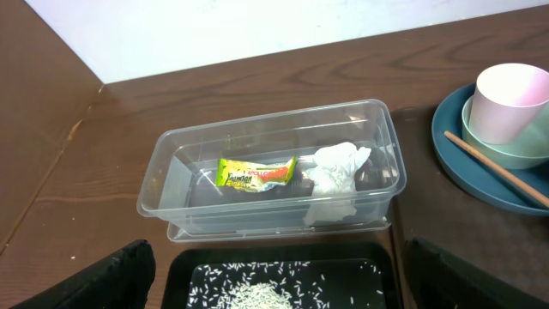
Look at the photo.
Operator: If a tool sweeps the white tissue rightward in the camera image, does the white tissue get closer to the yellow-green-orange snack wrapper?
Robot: no
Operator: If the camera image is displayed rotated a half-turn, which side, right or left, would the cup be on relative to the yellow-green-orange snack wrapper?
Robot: left
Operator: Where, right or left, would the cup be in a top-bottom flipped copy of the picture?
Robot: right
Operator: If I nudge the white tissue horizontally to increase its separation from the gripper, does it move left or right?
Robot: right
